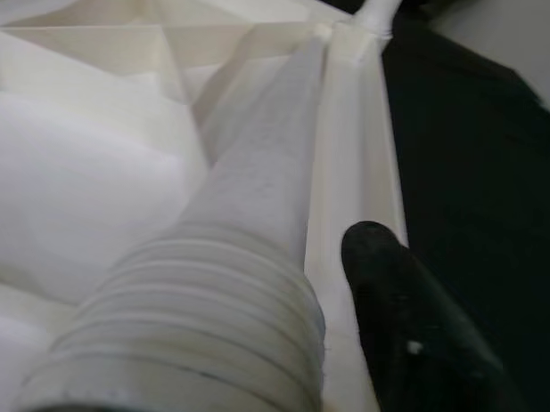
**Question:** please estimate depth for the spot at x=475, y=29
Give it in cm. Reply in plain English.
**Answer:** The photo places the spot at x=475, y=29 at a depth of 81.1 cm.

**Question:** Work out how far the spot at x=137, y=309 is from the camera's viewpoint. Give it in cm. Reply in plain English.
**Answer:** The photo places the spot at x=137, y=309 at a depth of 7.4 cm.

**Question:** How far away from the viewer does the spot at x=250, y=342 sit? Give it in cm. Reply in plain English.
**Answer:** The spot at x=250, y=342 lies at roughly 7.1 cm from the camera.

